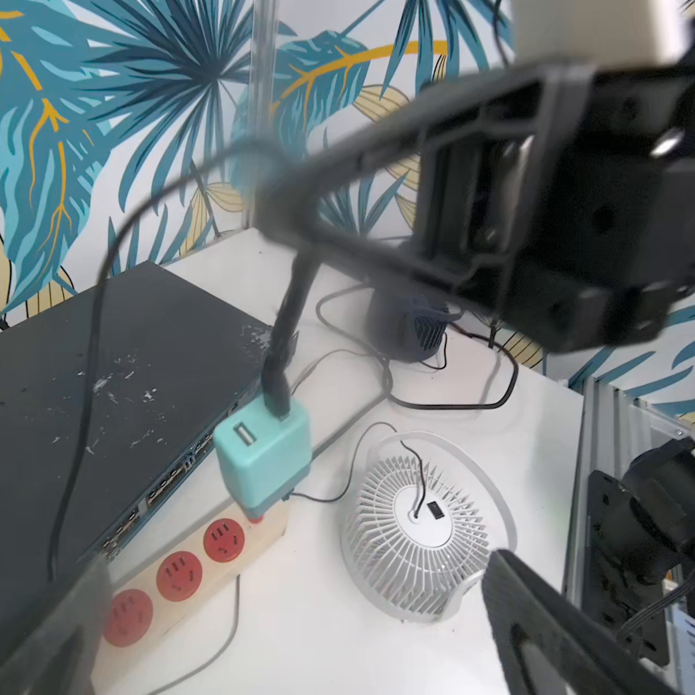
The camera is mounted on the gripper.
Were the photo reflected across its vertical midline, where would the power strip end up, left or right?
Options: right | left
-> right
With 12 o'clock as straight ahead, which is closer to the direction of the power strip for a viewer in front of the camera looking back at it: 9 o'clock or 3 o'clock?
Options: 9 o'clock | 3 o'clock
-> 3 o'clock
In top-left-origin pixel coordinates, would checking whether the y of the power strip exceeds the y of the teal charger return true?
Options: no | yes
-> yes
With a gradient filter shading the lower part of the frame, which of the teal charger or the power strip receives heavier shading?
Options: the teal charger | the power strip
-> the power strip
